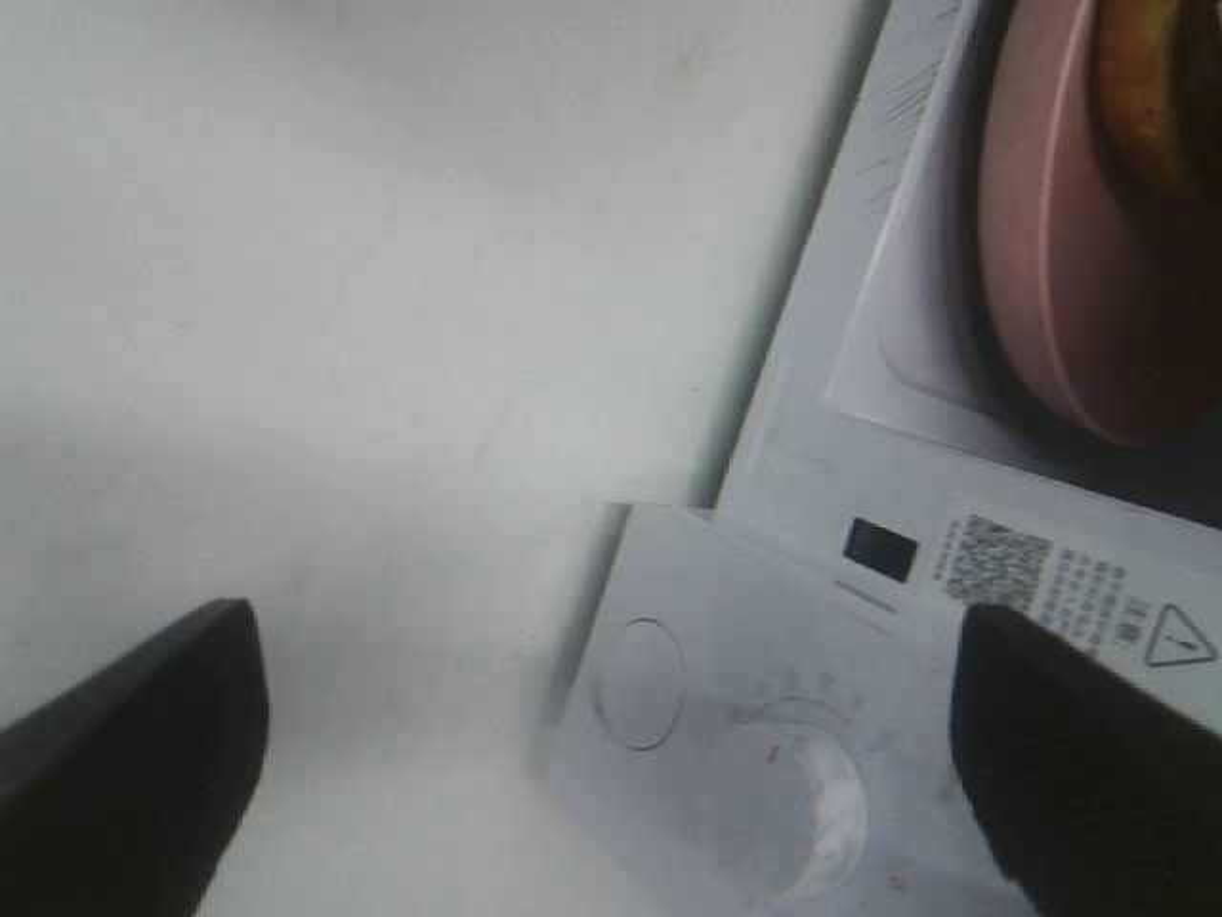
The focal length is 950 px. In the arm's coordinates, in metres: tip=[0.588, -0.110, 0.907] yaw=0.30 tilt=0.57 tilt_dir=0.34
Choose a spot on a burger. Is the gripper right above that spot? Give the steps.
Burger: at (1165, 98)
Spot straight below the gripper: (276, 374)
Error right in the picture ≈ 0.249 m
Error up in the picture ≈ 0.066 m
Picture right, in the arm's axes = (cos(yaw), sin(yaw)) = (cos(0.30), sin(0.30)) = (0.955, 0.296)
Picture up, in the arm's axes = (-sin(yaw), cos(yaw)) = (-0.296, 0.955)
Move = error right × picture right + error up × picture up = 0.249 × (0.955, 0.296) + 0.066 × (-0.296, 0.955) = (0.218, 0.137) m
New position = tip + move = (0.588, -0.110) + (0.218, 0.137) = (0.806, 0.027) m
Distance to move = √(0.218² + 0.137²) = 0.257 m
Lined up (within 0.02 m)? 0.257 ≥ 0.02, so no
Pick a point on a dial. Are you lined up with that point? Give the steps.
Dial: at (802, 791)
Spot straight below the gripper: (276, 374)
Error right in the picture ≈ 0.073 m
Error up in the picture ≈ -0.076 m
Picture right, in the arm's axes = (cos(yaw), sin(yaw)) = (cos(0.30), sin(0.30)) = (0.955, 0.296)
Picture up, in the arm's axes = (-sin(yaw), cos(yaw)) = (-0.296, 0.955)
Move = error right × picture right + error up × picture up = 0.073 × (0.955, 0.296) + (-0.076) × (-0.296, 0.955) = (0.092, -0.051) m
New position = tip + move = (0.588, -0.110) + (0.092, -0.051) = (0.680, -0.161) m
Distance to move = √(0.092² + (-0.051)²) = 0.105 m
Lined up (within 0.02 m)? 0.105 ≥ 0.02, so no
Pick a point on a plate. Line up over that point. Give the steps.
Plate: at (1070, 251)
Spot straight below the gripper: (276, 374)
Error right in the picture ≈ 0.248 m
Error up in the picture ≈ 0.017 m
Picture right, in the arm's axes = (cos(yaw), sin(yaw)) = (cos(0.30), sin(0.30)) = (0.955, 0.296)
Picture up, in the arm's axes = (-sin(yaw), cos(yaw)) = (-0.296, 0.955)
Move = error right × picture right + error up × picture up = 0.248 × (0.955, 0.296) + 0.017 × (-0.296, 0.955) = (0.232, 0.090) m
New position = tip + move = (0.588, -0.110) + (0.232, 0.090) = (0.820, -0.020) m
Distance to move = √(0.232² + 0.090²) = 0.249 m
Lined up already (within 0.02 m)? 0.249 ≥ 0.02, so no
